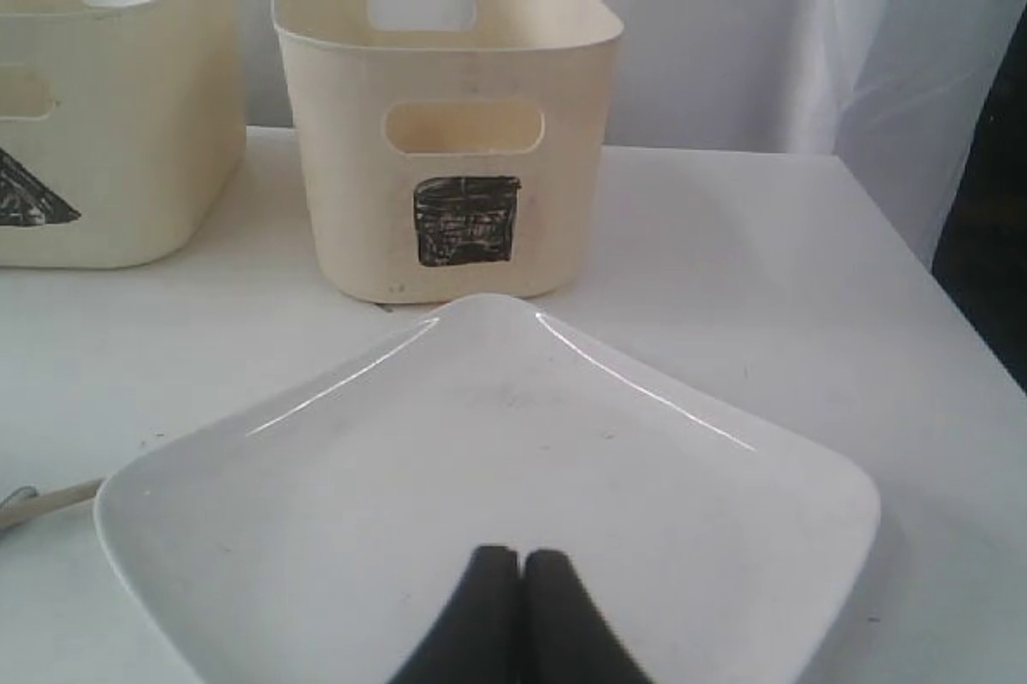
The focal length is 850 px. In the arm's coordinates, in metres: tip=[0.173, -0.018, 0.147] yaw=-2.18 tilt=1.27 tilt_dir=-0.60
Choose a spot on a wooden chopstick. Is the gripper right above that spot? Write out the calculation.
Wooden chopstick: pixel (45, 503)
Spot straight below the gripper: below the image
Gap right in the image ≈ -0.193 m
Gap up in the image ≈ 0.173 m
Image right, in the arm's axes = (cos(yaw), sin(yaw)) = (cos(-2.18), sin(-2.18)) = (-0.572, -0.820)
Image up, in the arm's axes = (-sin(yaw), cos(yaw)) = (0.820, -0.572)
Move = gap right × image right + gap up × image up = -0.193 × (-0.572, -0.820) + 0.173 × (0.820, -0.572) = (0.252, 0.059) m
New position = tip + move = (0.173, -0.018) + (0.252, 0.059) = (0.425, 0.041) m
Distance to move = √(0.252² + 0.059²) = 0.259 m
Lined up (within 0.02 m)? 0.259 ≥ 0.02, so no
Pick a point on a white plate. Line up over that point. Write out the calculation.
White plate: pixel (293, 541)
Spot straight below the gripper: below the image
Gap right in the image ≈ -0.090 m
Gap up in the image ≈ 0.158 m
Image right, in the arm's axes = (cos(yaw), sin(yaw)) = (cos(-2.18), sin(-2.18)) = (-0.572, -0.820)
Image up, in the arm's axes = (-sin(yaw), cos(yaw)) = (0.820, -0.572)
Move = gap right × image right + gap up × image up = -0.090 × (-0.572, -0.820) + 0.158 × (0.820, -0.572) = (0.181, -0.017) m
New position = tip + move = (0.173, -0.018) + (0.181, -0.017) = (0.354, -0.035) m
Distance to move = √(0.181² + (-0.017)²) = 0.182 m
Already lined up (within 0.02 m)? 0.182 ≥ 0.02, so no
